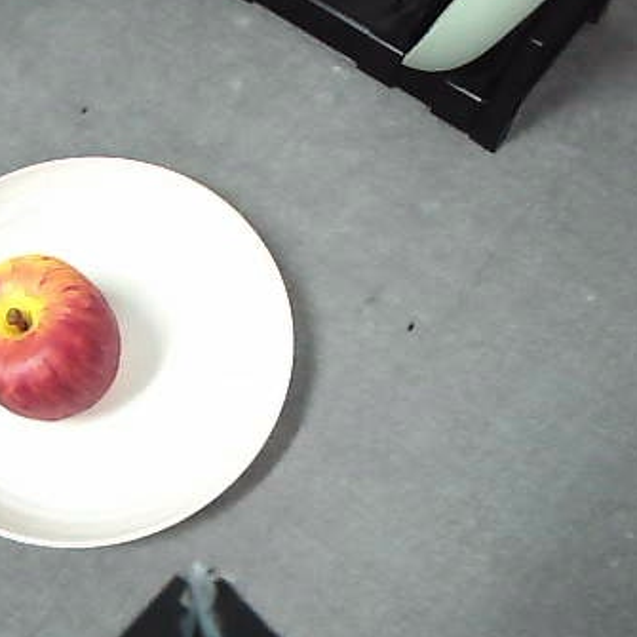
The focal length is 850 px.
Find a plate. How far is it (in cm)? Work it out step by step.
Location: (185, 274)
Opposite edges: (82, 158), (82, 546)
Size in pixels = 546 - 158 = 388 px
Physical size ≈ 20.1 cm
Distance = focal length * physical size / size in pixels = 850 * 20.1 / 388 = 44.0 cm
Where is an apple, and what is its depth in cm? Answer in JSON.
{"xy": [37, 335], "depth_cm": 36.8}
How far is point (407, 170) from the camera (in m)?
0.462
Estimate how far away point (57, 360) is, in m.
0.368
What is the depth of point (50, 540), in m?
0.388
